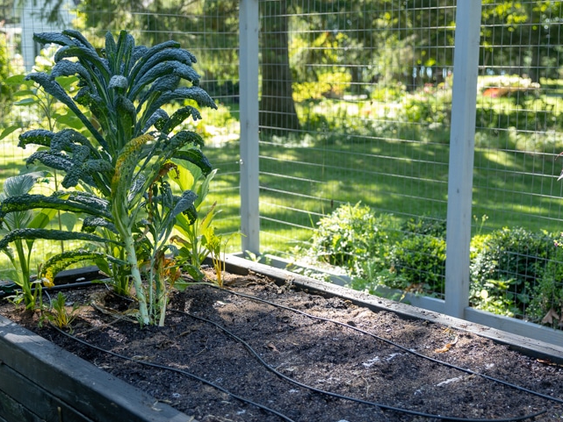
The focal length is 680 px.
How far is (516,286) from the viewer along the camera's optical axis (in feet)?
15.2

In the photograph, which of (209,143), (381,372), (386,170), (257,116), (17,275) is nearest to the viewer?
(381,372)

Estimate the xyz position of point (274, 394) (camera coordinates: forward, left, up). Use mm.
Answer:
(2615, 27, -703)

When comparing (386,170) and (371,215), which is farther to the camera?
(386,170)

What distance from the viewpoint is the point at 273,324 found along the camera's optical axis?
3.38 m

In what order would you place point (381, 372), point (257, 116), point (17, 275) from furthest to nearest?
point (257, 116) > point (17, 275) > point (381, 372)

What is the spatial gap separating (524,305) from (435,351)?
173cm

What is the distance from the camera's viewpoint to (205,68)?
559 centimetres

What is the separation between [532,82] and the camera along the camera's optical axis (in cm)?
912

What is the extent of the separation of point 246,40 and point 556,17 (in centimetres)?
535

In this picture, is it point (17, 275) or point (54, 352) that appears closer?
point (54, 352)

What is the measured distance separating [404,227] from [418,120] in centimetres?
304

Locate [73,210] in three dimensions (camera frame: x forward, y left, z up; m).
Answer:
(3.14, 0.95, 0.00)

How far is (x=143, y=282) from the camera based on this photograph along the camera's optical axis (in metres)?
3.71

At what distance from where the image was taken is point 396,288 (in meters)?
4.83

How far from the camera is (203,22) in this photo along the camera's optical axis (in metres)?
5.53

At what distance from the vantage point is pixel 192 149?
11.1 feet

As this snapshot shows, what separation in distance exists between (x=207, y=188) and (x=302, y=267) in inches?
61.7

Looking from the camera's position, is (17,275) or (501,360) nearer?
(501,360)

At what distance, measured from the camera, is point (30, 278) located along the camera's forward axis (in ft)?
13.1

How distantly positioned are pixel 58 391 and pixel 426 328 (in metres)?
1.65

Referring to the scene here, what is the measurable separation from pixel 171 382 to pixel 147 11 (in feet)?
12.1

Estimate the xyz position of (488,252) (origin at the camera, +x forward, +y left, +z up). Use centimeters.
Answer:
(473, -145, -29)
